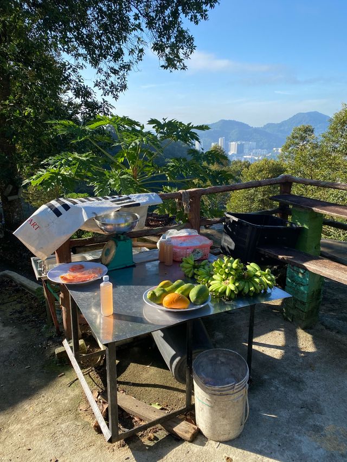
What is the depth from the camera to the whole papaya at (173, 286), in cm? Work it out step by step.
Edges: (167, 293), (183, 280)
Real size parallel to the image plane ≈ 17.0 cm
Size in pixels = sqrt((183 - 167)^2 + (293 - 280)^2) = 21 px
Focal length ≈ 320 px
Distance = focal length * real size / size in pixels = 320 * 17.0 / 21 = 259.0 cm
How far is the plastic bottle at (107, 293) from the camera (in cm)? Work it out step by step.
Edges: (106, 275), (106, 316)
Real size parallel to the image plane ≈ 31.3 cm
Size in pixels = 316 - 275 = 41 px
Distance = focal length * real size / size in pixels = 320 * 31.3 / 41 = 244.3 cm
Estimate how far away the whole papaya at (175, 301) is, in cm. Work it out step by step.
Edges: (162, 301), (189, 302)
Real size parallel to the image plane ≈ 21.1 cm
Size in pixels = sqrt((189 - 162)^2 + (302 - 301)^2) = 27 px
Distance = focal length * real size / size in pixels = 320 * 21.1 / 27 = 250.1 cm
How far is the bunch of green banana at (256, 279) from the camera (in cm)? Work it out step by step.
Edges: (238, 282), (275, 282)
Real size parallel to the image plane ≈ 32.9 cm
Size in pixels = 275 - 238 = 37 px
Distance = focal length * real size / size in pixels = 320 * 32.9 / 37 = 284.5 cm
